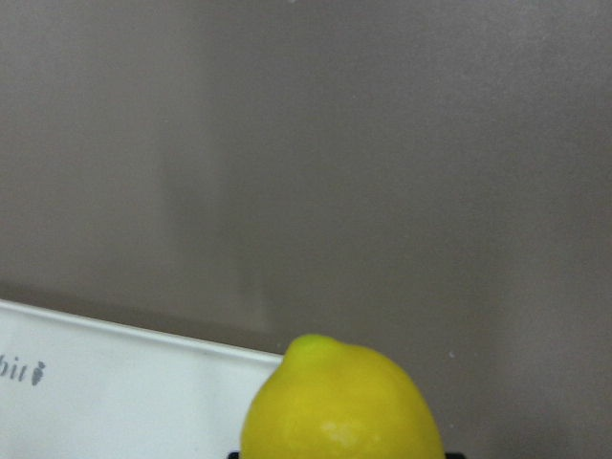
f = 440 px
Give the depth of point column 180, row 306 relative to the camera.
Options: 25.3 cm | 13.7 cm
25.3 cm
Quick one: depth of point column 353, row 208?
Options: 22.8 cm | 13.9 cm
22.8 cm
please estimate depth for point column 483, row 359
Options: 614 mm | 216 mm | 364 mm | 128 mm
216 mm
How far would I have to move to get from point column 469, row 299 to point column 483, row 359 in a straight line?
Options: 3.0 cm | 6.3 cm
3.0 cm
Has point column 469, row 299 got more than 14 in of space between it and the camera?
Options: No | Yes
No
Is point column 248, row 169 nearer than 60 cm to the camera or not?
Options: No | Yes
Yes
